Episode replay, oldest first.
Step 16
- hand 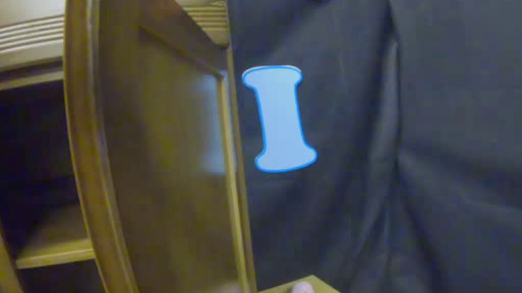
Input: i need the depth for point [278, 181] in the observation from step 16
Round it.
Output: 83cm
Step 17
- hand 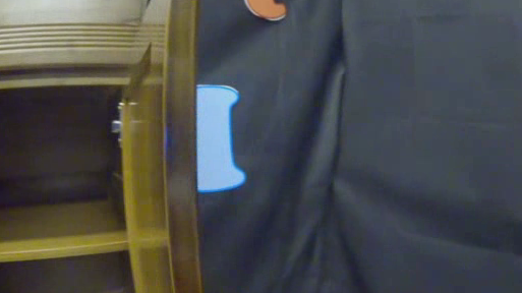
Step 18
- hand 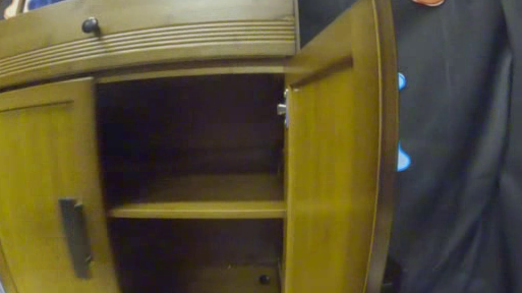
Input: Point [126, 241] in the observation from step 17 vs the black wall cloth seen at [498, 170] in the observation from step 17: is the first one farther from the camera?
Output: No
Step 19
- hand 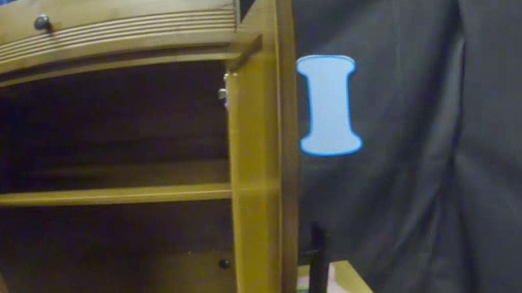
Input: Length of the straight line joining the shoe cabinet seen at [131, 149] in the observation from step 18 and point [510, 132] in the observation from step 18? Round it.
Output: 106cm
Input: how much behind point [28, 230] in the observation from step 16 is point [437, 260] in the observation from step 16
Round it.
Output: 53cm
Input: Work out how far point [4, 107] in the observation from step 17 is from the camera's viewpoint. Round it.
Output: 46cm
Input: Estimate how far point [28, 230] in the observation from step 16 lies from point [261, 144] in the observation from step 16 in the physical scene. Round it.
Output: 57cm
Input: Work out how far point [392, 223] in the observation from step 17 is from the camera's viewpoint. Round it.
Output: 87cm
